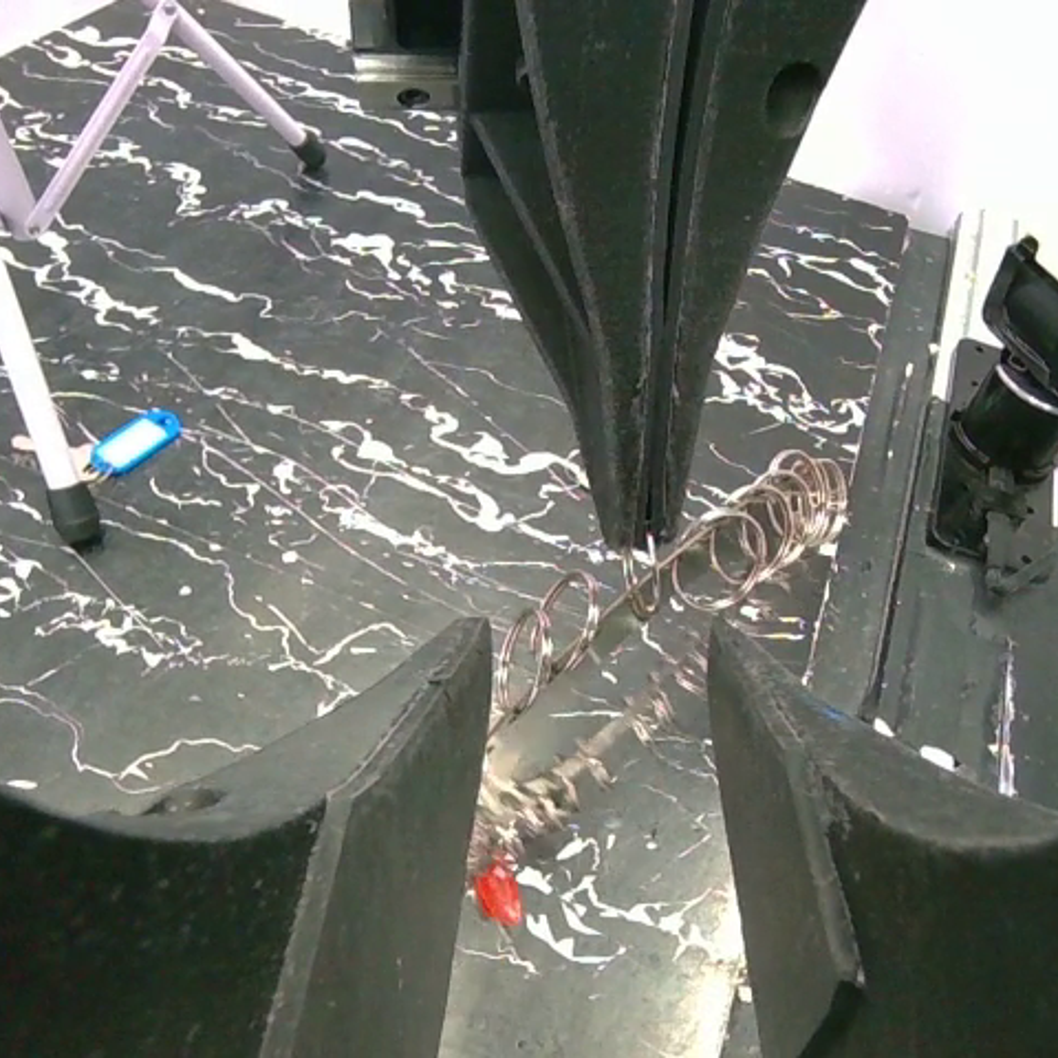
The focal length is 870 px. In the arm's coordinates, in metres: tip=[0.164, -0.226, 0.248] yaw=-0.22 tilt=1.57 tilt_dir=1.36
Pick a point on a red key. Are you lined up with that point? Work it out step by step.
Red key: at (499, 893)
Spot straight below the gripper: (516, 972)
Error right in the image ~ -0.009 m
Error up in the image ~ 0.028 m
Image right, in the arm's axes = (cos(yaw), sin(yaw)) = (cos(-0.22), sin(-0.22)) = (0.976, -0.218)
Image up, in the arm's axes = (-sin(yaw), cos(yaw)) = (0.218, 0.976)
Move = error right * image right + error up * image up = -0.009 * (0.976, -0.218) + 0.028 * (0.218, 0.976) = (-0.003, 0.029) m
New position = tip + move = (0.164, -0.226) + (-0.003, 0.029) = (0.161, -0.197) m
Length of the move = sqrt((-0.003)**2 + 0.029**2) = 0.029 m
Lined up (within 0.02 m)? 0.029 >= 0.02, so no
